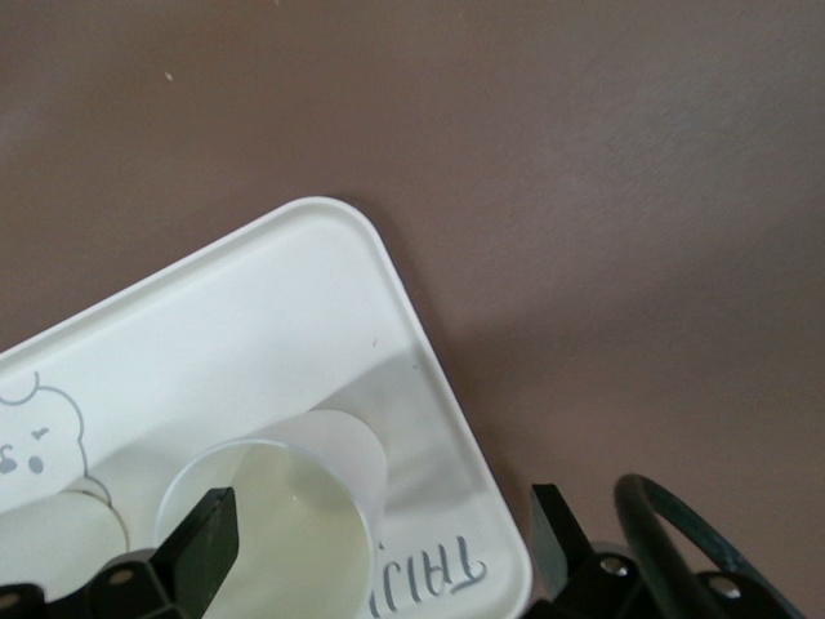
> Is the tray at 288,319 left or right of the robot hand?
left
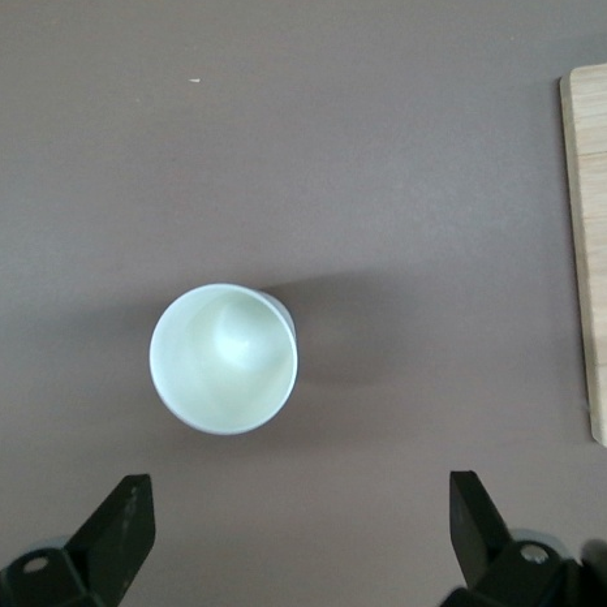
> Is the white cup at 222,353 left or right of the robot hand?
left
